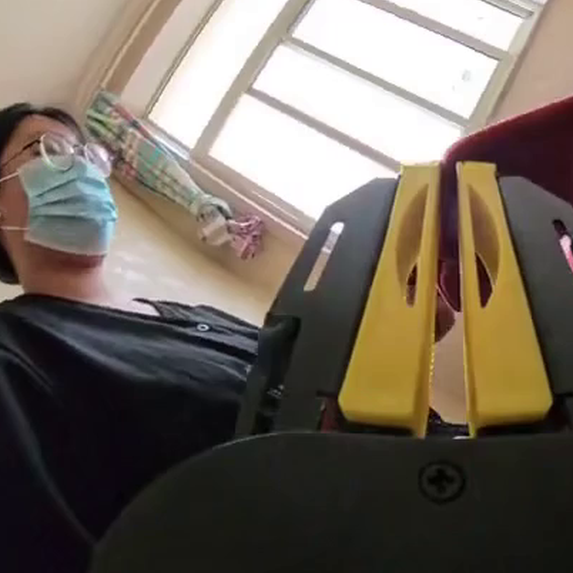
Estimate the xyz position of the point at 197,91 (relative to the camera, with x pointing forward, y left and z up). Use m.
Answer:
(3.014, 0.807, 1.484)

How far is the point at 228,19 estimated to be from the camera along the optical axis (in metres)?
2.86

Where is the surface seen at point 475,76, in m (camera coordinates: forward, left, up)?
(2.145, -1.201, 1.379)

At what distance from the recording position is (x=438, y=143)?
7.382 feet

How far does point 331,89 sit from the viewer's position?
255.5cm

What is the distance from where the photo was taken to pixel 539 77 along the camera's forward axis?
1.78m

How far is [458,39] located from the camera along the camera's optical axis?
214.5 cm

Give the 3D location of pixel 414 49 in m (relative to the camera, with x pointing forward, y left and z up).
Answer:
(2.294, -0.805, 1.624)

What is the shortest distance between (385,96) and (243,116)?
3.590 ft

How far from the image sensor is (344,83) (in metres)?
2.51

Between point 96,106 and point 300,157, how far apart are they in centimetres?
177.1

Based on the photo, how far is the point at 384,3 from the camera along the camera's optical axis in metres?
2.32

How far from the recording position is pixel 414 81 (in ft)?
7.61

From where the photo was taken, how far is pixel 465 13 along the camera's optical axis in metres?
2.12
